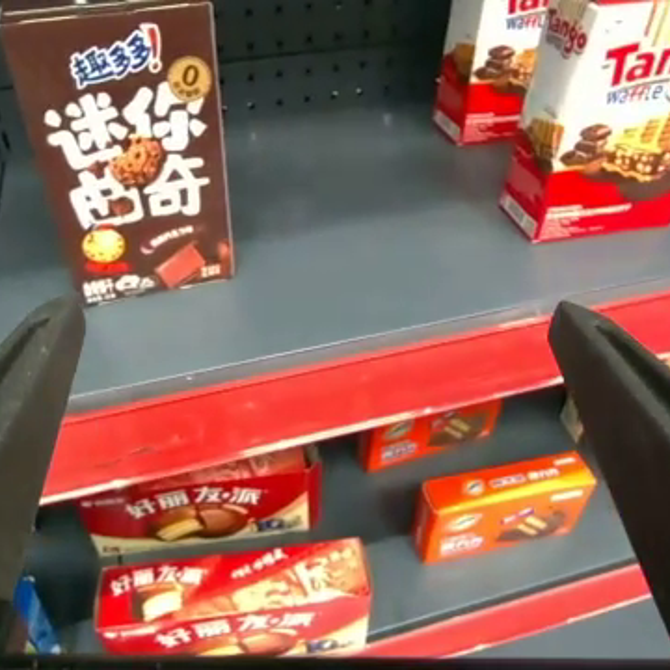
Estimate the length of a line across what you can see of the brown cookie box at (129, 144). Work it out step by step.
Physical size ~ 7.8 cm
Edge pixels: (36, 153), (221, 137)
Size in the image = sqrt((221 - 36)**2 + (153 - 137)**2) = 186 px
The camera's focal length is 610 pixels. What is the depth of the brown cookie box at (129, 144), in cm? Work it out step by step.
Distance from the camera = focal length * physical size / size in the image = 610 * 7.8 / 186 = 25.6 cm
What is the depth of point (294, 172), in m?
0.392
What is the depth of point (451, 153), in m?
0.399
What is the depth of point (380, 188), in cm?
36.9
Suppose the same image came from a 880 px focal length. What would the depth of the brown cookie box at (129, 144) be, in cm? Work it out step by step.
Distance from the camera = focal length * physical size / size in the image = 880 * 7.8 / 186 = 36.9 cm
